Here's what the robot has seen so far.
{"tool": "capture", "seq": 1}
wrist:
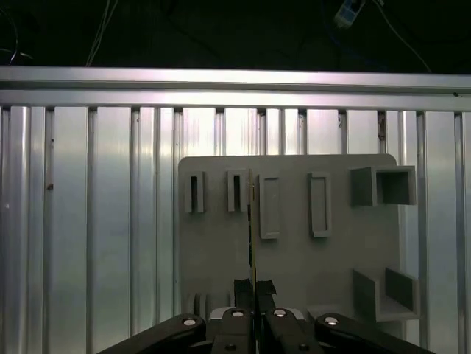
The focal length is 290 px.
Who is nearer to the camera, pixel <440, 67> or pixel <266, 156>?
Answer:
It's pixel <266, 156>.
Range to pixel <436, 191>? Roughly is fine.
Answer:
Around 29 centimeters.
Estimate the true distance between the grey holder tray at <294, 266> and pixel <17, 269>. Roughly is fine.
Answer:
About 26 centimeters apart.
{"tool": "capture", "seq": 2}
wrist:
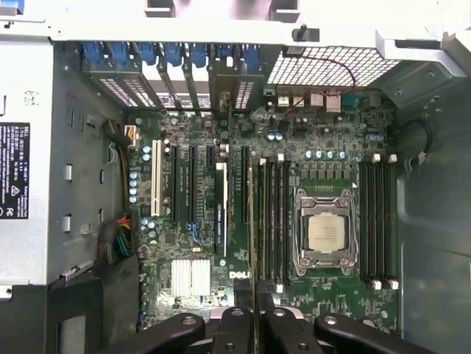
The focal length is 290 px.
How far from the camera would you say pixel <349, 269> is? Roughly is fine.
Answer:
Estimated at 35 centimeters.
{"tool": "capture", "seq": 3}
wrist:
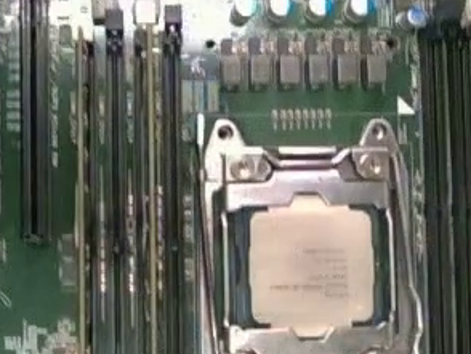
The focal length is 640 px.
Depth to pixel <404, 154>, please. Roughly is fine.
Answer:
Close to 24 centimeters.
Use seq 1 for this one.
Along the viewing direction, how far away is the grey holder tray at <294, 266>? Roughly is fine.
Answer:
Somewhere near 27 centimeters.
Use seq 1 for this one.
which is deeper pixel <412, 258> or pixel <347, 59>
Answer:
The more distant is pixel <347, 59>.
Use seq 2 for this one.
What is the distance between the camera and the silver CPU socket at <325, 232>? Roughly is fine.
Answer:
Close to 34 centimeters.
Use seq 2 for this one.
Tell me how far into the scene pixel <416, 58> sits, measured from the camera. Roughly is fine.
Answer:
Roughly 22 centimeters from the viewpoint.
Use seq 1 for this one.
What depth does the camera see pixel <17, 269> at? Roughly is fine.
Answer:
Its depth is about 26 centimeters.
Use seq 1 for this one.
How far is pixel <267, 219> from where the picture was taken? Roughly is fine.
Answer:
It's 26 centimeters away.
